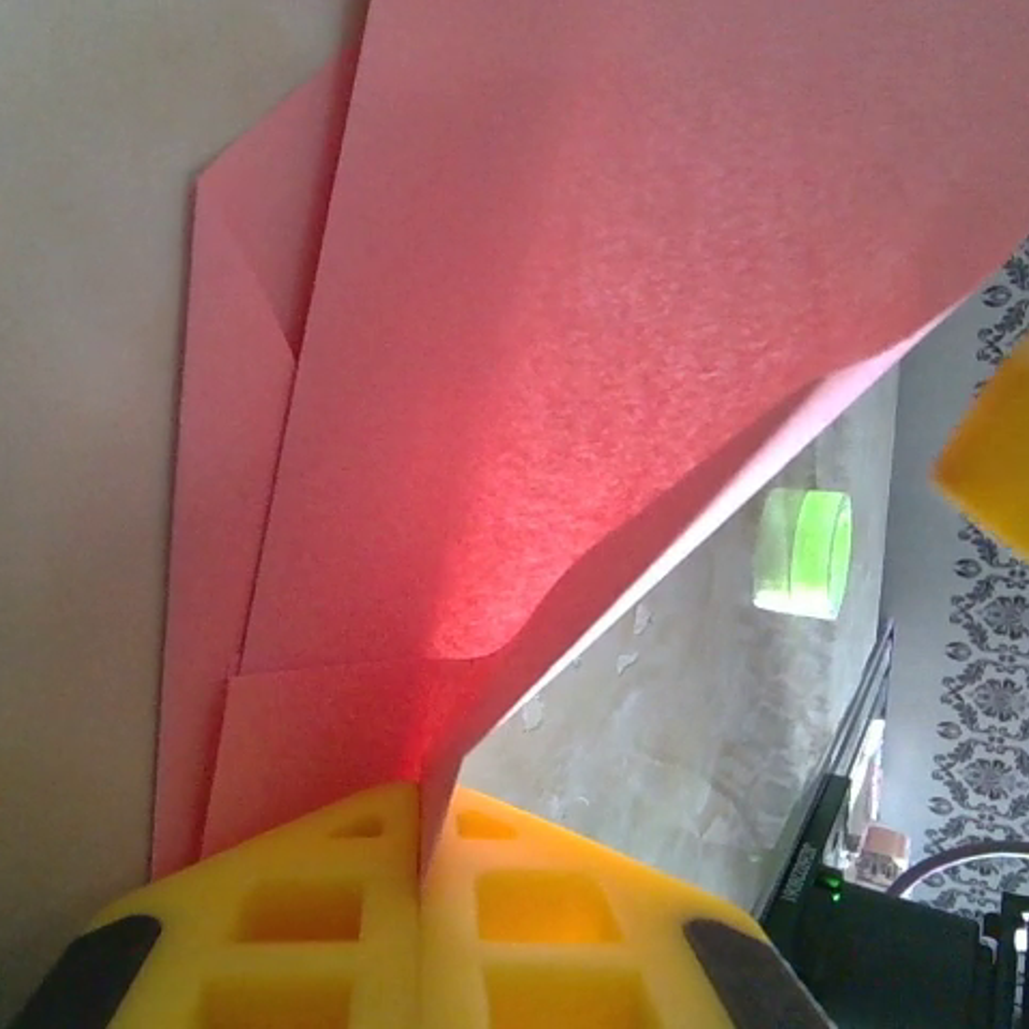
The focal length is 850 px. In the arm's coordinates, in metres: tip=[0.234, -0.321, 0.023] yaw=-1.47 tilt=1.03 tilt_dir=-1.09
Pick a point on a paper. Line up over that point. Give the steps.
Paper: at (505, 361)
Spot straight below the gripper: (352, 807)
Gap right in the picture ≈ 0.007 m
Gap up in the picture ≈ 0.052 m
Picture right, in the arm's axes = (cos(yaw), sin(yaw)) = (cos(-1.47), sin(-1.47)) = (0.101, -0.995)
Picture up, in the arm's axes = (-sin(yaw), cos(yaw)) = (0.995, 0.101)
Move = gap right × picture right + gap up × picture up = 0.007 × (0.101, -0.995) + 0.052 × (0.995, 0.101) = (0.052, -0.002) m
Goal = tip + move = (0.234, -0.321) + (0.052, -0.002) = (0.286, -0.323) m
Distance to move = √(0.052² + (-0.002)²) = 0.052 m
Lined up to begin with (within 0.02 m)? 0.052 ≥ 0.02, so no
